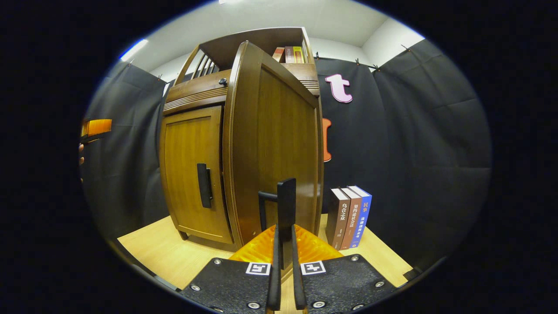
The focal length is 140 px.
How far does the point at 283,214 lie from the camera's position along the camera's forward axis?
0.129m

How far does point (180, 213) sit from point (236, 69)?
57.9cm

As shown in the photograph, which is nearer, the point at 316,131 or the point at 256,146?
the point at 256,146

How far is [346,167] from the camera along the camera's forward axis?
0.870 m

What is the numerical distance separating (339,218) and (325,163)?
0.524m

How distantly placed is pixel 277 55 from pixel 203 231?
95.9 centimetres

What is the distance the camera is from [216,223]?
16.02 inches

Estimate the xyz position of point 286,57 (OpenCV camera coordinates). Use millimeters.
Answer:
(29, -560, 498)

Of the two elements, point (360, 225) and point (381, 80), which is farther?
point (381, 80)

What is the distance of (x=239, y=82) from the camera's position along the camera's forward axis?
0.428 ft

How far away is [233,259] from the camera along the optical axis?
7.0 cm

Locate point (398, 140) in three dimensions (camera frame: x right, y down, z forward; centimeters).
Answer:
(82.7, -15.4, 70.9)

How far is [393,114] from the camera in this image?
0.729m

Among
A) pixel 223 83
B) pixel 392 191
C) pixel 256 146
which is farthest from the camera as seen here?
pixel 392 191

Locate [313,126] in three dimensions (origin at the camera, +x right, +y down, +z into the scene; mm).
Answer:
(87, -101, 351)

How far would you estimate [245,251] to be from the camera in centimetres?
8.4

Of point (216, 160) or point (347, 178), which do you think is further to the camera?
point (347, 178)

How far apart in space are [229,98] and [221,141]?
291 mm

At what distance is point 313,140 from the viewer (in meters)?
0.352

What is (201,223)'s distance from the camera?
41.2 centimetres

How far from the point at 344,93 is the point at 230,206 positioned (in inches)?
42.23

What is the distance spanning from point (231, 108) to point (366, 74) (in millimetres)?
1314

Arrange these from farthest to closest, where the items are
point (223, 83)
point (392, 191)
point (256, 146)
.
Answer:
point (392, 191) → point (223, 83) → point (256, 146)
